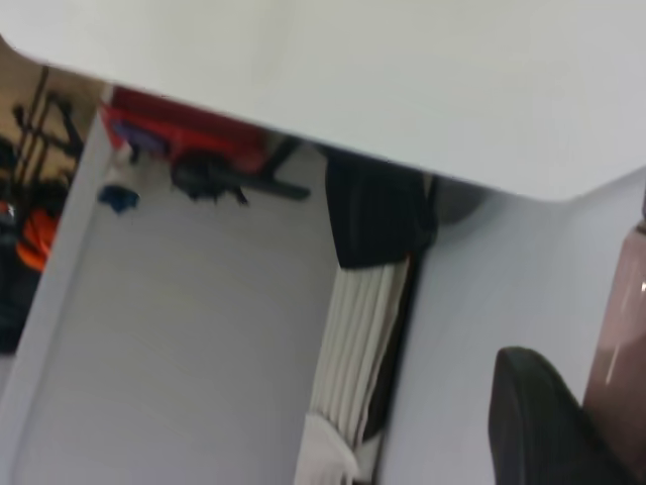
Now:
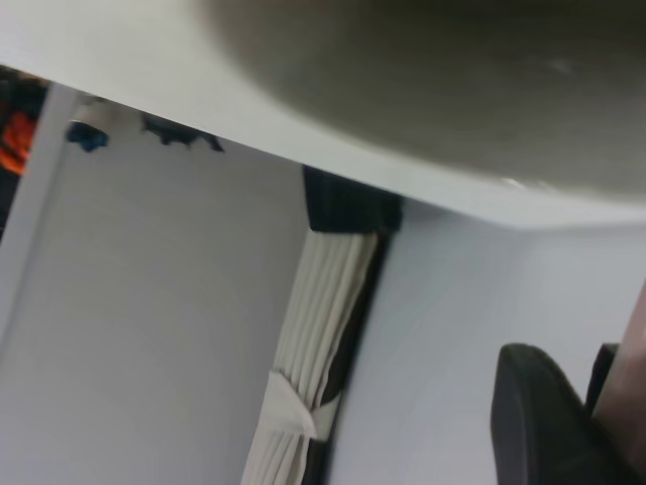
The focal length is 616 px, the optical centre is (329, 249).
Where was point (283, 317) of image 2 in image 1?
[314, 366]
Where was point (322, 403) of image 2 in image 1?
[364, 439]
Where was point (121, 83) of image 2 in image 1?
[184, 59]
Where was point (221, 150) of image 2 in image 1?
[246, 202]
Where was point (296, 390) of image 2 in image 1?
[336, 428]
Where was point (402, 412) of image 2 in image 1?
[453, 421]
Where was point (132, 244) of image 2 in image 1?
[162, 299]
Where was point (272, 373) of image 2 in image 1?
[308, 415]
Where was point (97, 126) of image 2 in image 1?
[128, 187]
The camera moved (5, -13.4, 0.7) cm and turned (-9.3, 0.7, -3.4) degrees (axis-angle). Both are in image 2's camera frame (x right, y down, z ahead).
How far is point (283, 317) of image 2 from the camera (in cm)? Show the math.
In image 1: (314, 366)
Lens distortion: small
With the camera's turn undone = (314, 366) rotated by (9.3, -0.7, 3.4) degrees = (303, 263)
Parallax in y = 263 - 317 = -54 px
Pixels from centre = 263 - 249 = 14 px
Depth = (focal length * move down - pixels from centre * move ahead) / parallax = (616 * (-13.4) - 14 * 0.7) / (-54) = (-8254.4 - 9.8) / (-54) = -8264.2 / (-54) = 153.0 cm
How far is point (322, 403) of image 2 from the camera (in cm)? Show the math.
In image 1: (364, 439)
Lens distortion: small
With the camera's turn undone = (364, 439) rotated by (9.3, -0.7, 3.4) degrees = (347, 335)
Parallax in y = 335 - 403 = -68 px
Pixels from centre = 335 - 249 = 86 px
Depth = (focal length * move down - pixels from centre * move ahead) / parallax = (616 * (-13.4) - 86 * 0.7) / (-68) = (-8254.4 - 60.2) / (-68) = -8314.6 / (-68) = 122.3 cm
